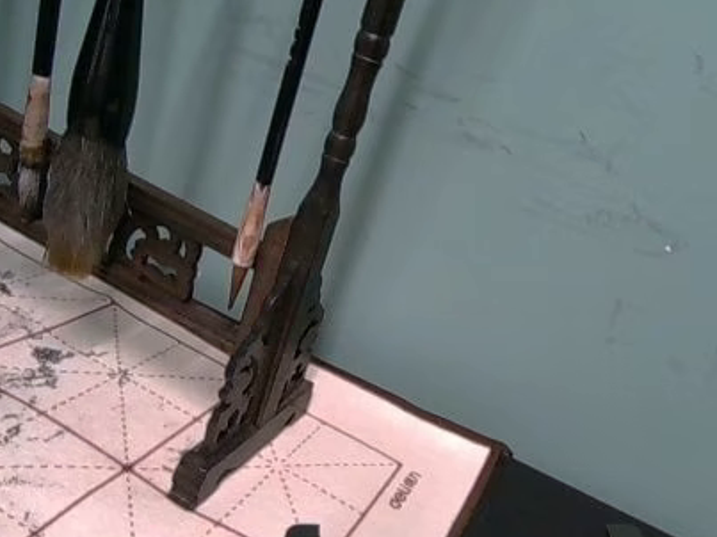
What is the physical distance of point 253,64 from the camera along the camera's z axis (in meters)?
0.419

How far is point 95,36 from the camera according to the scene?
11.59 inches

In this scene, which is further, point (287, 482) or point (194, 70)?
point (194, 70)

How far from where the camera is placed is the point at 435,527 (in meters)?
0.333

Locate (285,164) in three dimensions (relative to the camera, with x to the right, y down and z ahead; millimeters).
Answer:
(-42, -61, 427)

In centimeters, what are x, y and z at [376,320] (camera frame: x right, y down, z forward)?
(1.2, 3.3, 43.3)

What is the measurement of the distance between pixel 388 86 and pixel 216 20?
10.8 centimetres

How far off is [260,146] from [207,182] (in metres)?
0.045

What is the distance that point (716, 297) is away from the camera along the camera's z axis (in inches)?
14.09

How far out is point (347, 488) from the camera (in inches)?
13.48

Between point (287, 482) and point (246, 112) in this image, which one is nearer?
point (287, 482)

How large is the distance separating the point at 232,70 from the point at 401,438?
234 mm

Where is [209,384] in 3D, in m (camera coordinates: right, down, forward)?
(-0.080, 0.064, 0.386)

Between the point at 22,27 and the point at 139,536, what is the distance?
0.341m

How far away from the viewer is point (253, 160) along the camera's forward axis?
0.435 m

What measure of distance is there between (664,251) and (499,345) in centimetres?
10.8

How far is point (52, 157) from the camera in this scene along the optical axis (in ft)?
1.146

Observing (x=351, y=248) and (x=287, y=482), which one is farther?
(x=351, y=248)

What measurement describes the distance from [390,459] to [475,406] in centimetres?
7.7

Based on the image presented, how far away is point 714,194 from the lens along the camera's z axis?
348mm

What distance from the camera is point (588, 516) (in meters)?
0.371
